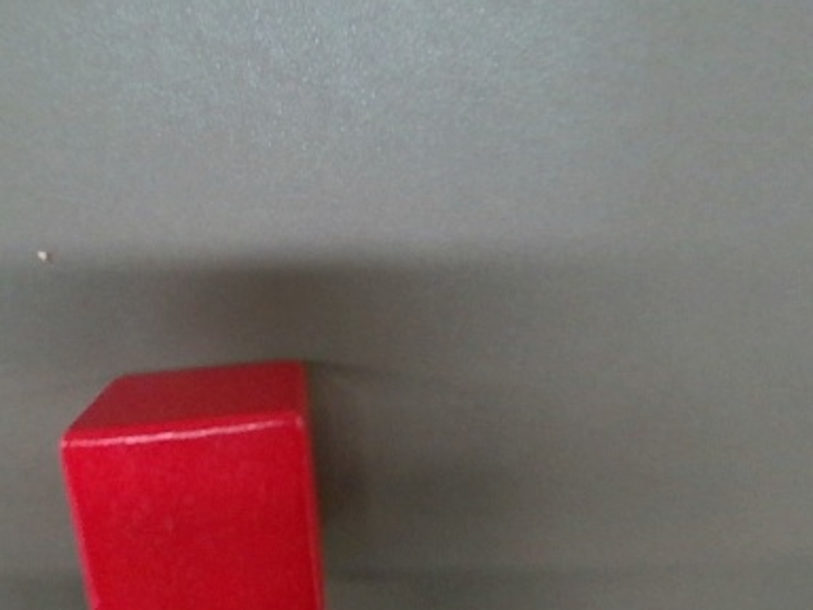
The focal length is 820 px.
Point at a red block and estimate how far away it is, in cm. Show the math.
Pixel: (187, 462)
Edge pixels: (74, 514), (314, 494)
Size in pixels = √((314 − 74)² + (514 − 494)²) = 241 px
Real size ≈ 5.0 cm
Depth = focal length × real size / size in pixels = 820 × 5.0 / 241 = 17.0 cm
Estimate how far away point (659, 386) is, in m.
0.21
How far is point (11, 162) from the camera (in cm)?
19.2
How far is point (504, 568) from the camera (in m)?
0.22
